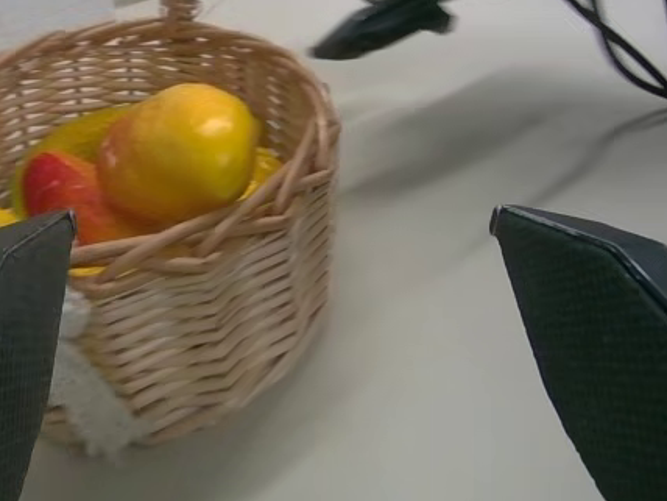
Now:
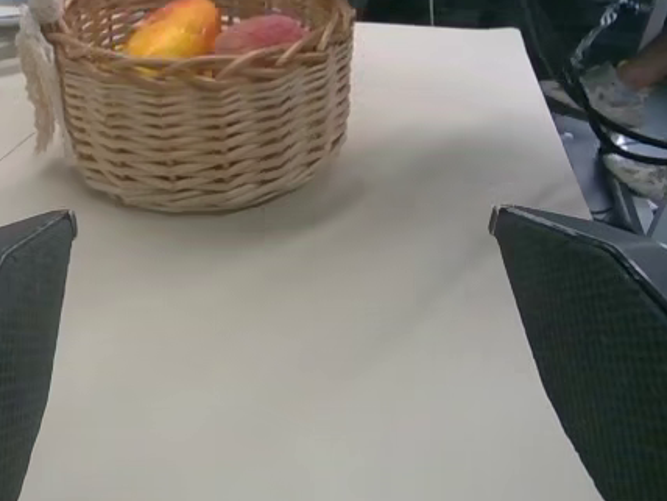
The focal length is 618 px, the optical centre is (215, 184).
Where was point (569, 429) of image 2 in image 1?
on the gripper
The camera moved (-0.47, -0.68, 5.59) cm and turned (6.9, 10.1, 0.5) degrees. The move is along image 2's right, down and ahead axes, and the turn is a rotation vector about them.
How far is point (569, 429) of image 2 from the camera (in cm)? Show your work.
In image 1: it moves with the camera, so can't triangulate
Depth by eye ~ 8.0 cm
